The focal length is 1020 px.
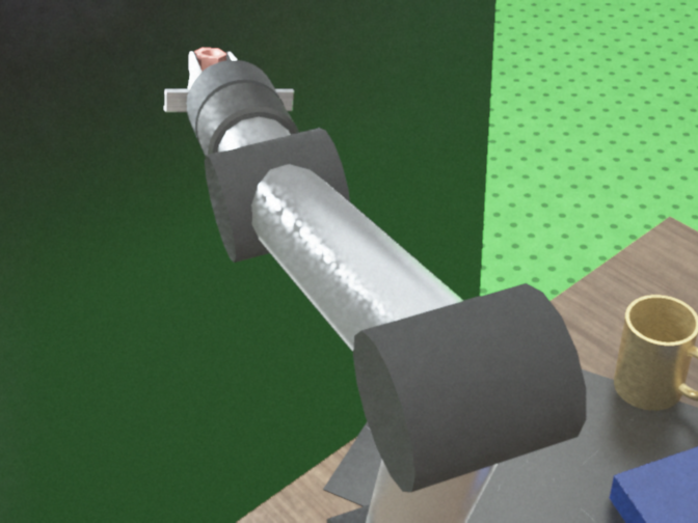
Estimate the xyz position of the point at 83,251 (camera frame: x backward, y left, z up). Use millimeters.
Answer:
(-1071, 279, 10)

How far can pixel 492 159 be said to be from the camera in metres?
2.605

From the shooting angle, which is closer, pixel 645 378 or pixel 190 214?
pixel 645 378

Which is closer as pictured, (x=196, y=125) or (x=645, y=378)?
(x=196, y=125)

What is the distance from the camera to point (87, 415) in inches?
46.99

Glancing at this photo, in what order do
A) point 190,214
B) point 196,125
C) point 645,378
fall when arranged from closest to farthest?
point 196,125
point 645,378
point 190,214

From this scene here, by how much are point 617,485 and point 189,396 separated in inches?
23.26

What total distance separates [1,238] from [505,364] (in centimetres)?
69.3

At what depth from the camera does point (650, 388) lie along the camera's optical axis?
0.995 metres

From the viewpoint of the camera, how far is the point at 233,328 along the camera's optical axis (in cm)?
129.2

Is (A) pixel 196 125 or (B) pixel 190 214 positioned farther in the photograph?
(B) pixel 190 214

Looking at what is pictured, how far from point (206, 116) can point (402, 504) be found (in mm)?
365

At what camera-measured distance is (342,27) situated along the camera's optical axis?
3.817 ft

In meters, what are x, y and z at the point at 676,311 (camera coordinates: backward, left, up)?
(-1.004, -0.324, -0.050)

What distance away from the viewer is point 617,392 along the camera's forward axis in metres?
1.034

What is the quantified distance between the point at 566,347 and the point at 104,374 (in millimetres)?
832

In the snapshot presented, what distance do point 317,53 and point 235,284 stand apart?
302 millimetres

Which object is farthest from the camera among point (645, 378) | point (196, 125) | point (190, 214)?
point (190, 214)

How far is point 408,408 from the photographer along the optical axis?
42.5 cm

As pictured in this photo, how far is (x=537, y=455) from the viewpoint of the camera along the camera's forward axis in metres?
0.979

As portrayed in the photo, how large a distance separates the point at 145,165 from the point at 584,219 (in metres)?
1.540

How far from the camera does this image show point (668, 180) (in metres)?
2.506

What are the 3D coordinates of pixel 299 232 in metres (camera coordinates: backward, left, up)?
(-0.598, 0.029, 0.017)
